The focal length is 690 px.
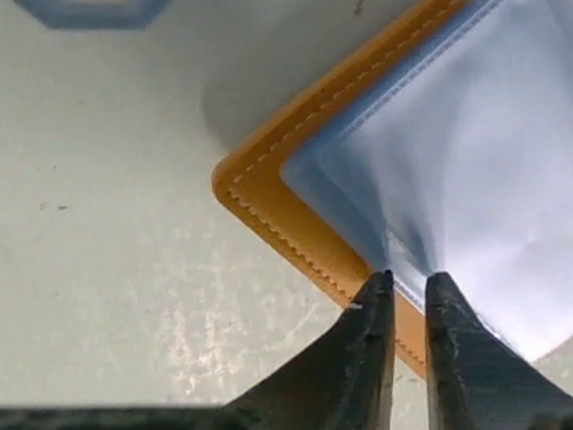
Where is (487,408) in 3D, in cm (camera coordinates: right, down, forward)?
(2.3, 2.2, 7.6)

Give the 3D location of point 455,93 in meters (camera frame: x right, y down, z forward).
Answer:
(0.033, -0.024, 0.132)

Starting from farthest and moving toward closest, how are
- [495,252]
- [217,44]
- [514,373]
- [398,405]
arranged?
[398,405] > [495,252] > [217,44] > [514,373]

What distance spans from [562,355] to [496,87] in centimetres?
10.2

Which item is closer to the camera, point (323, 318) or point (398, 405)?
point (323, 318)

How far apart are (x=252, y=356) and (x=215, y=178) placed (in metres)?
0.052

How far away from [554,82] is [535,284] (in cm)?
5.1

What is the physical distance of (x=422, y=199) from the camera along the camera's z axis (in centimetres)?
14.3

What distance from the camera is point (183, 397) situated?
17.5 cm

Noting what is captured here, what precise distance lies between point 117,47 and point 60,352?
7.1 cm

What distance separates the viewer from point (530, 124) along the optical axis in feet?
0.453

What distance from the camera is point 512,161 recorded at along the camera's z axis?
14.2cm

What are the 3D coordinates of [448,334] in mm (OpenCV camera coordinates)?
(25, 19, 105)

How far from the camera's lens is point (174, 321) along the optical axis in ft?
0.529

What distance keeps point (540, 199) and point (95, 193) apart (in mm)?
92

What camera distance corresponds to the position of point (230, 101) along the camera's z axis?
0.437 feet

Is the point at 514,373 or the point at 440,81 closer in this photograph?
the point at 514,373

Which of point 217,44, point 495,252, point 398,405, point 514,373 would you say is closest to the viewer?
point 514,373

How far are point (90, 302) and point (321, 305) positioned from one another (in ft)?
0.165

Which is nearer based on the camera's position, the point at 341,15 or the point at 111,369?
the point at 341,15

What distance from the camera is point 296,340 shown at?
0.564 feet

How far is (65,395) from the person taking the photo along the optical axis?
168 millimetres

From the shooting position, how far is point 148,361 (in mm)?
166
